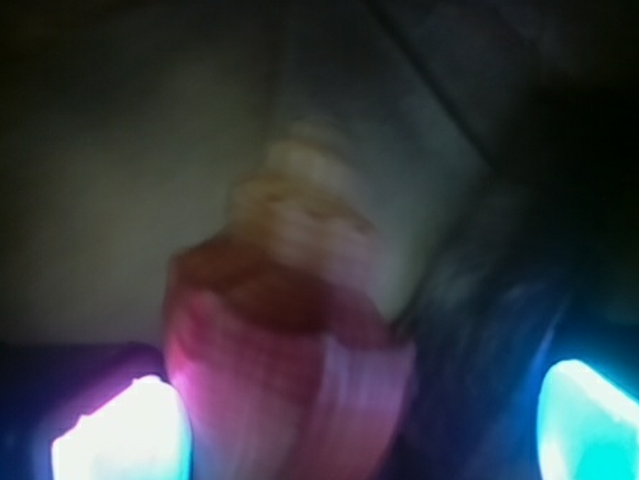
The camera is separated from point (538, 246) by 8 centimeters.
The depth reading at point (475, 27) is 8 centimeters.
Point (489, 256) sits 8 centimeters from the camera.
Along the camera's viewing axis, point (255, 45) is 8 centimeters out.
